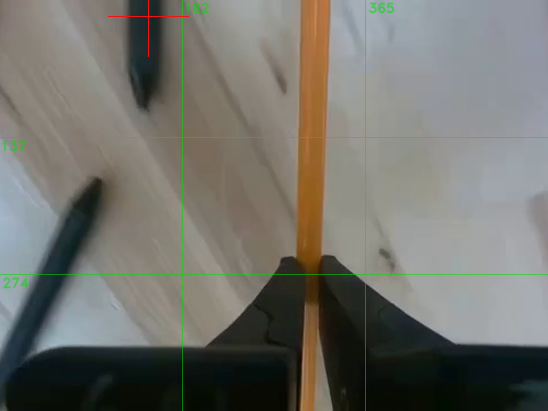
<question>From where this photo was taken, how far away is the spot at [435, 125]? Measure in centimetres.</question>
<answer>12.2</answer>
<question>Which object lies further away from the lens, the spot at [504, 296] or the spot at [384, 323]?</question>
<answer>spot at [504, 296]</answer>
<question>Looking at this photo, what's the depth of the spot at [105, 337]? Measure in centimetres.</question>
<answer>15.0</answer>
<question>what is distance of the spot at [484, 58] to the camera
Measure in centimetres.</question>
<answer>11.5</answer>
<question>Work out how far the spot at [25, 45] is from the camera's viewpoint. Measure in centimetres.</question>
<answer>11.6</answer>
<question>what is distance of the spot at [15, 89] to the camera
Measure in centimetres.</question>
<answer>12.0</answer>
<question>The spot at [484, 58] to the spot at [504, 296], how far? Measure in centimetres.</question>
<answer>8.7</answer>
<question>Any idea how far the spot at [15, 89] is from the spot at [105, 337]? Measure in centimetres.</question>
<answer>9.8</answer>
